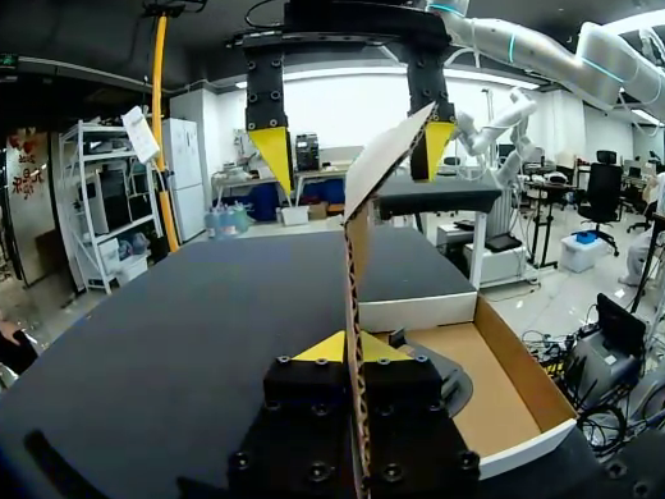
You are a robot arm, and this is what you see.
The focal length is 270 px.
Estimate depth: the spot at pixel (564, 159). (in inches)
149.9 in
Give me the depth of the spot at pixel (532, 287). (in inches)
63.2 in
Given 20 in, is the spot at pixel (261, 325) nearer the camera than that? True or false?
true
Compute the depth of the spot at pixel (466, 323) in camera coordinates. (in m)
0.277 m
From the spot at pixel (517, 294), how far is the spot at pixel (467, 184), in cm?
89.0 cm
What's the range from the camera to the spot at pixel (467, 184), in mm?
1417 mm
